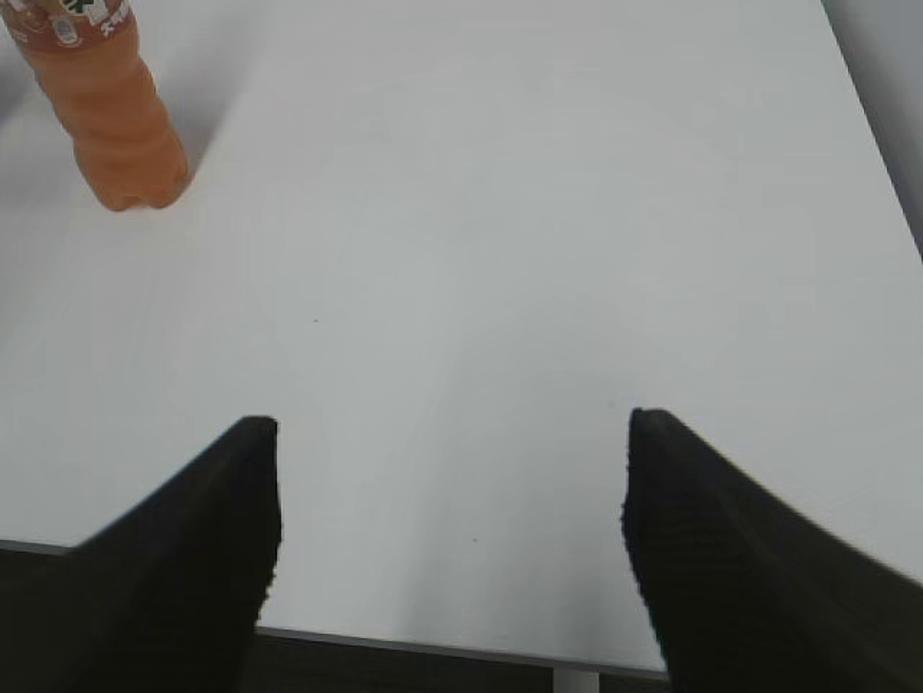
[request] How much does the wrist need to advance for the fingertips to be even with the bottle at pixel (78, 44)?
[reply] approximately 25.3 cm
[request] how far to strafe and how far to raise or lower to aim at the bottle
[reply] left by 16.8 cm, up by 5.3 cm
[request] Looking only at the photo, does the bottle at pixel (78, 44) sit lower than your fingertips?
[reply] no
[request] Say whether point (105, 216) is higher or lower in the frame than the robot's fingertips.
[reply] higher
